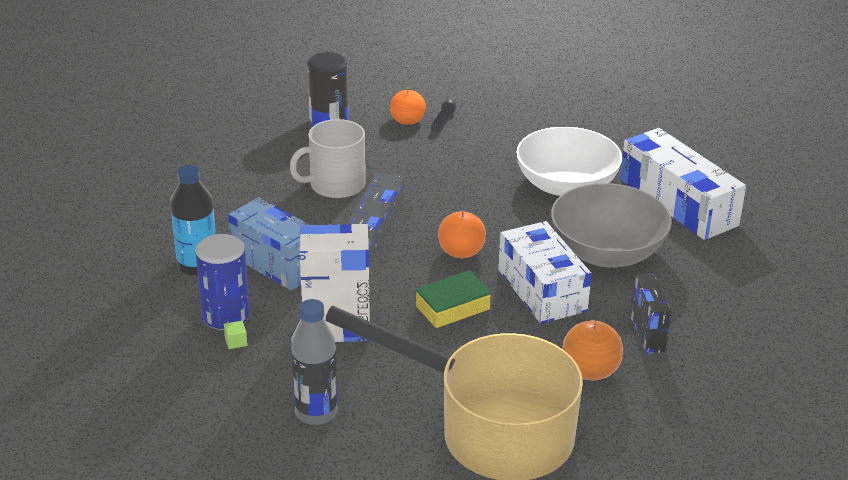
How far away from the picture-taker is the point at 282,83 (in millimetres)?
2486

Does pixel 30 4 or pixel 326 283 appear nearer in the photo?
pixel 326 283

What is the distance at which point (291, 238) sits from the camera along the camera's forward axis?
1.97 metres

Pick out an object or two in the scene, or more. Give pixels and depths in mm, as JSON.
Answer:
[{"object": "box", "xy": [650, 313], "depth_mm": 1852}]

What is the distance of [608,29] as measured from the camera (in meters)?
2.67

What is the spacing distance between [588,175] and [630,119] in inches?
8.20

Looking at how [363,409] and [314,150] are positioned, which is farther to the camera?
[314,150]

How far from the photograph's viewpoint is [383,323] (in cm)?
193.4

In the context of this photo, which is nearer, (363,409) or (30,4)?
(363,409)

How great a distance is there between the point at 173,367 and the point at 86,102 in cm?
74.7

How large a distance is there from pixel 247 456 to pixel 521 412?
1.158 ft

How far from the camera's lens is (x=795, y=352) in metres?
1.89

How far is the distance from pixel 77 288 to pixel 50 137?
1.420ft

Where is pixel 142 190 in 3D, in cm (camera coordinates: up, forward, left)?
(7.8, 219.9, 44.6)

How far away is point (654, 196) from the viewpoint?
2.18 meters

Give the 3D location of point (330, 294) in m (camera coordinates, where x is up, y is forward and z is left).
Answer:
(-0.073, 1.851, 0.125)

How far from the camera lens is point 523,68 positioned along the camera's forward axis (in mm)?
2542

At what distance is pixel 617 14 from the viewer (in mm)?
2727
